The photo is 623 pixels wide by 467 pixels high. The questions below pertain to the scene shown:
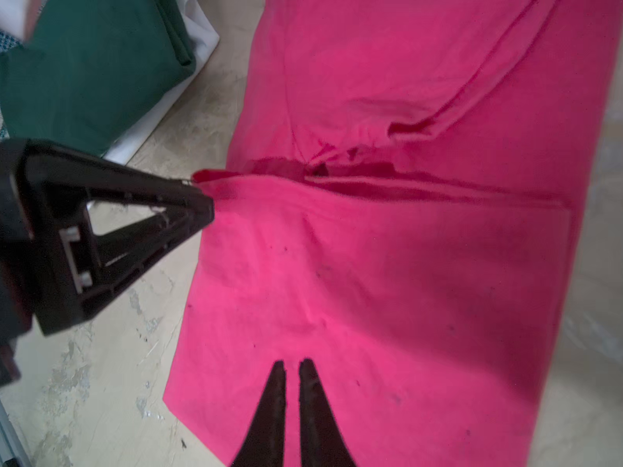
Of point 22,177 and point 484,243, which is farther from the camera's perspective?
point 484,243

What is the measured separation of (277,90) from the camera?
7.44 inches

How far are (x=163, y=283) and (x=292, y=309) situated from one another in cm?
15.3

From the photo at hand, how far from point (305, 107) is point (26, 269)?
15.8cm

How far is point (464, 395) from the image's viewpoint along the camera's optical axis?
13.1 centimetres

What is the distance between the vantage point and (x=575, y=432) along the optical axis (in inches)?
4.72

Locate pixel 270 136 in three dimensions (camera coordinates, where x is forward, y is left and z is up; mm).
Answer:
(179, 29, 63)

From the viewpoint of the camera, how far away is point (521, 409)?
124mm

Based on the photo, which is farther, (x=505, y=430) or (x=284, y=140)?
(x=284, y=140)

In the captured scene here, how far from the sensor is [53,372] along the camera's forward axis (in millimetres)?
315

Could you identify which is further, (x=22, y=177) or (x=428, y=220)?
(x=428, y=220)

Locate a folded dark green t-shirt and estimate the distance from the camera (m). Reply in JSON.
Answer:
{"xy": [92, 81], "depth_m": 0.234}

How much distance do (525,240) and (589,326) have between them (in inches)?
1.60

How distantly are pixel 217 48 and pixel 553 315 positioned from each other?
31.1 cm

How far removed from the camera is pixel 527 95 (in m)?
0.130

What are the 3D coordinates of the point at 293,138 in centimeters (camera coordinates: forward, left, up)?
(16.8, 1.2, 5.7)

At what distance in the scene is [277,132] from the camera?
6.90 inches

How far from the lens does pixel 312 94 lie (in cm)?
17.3
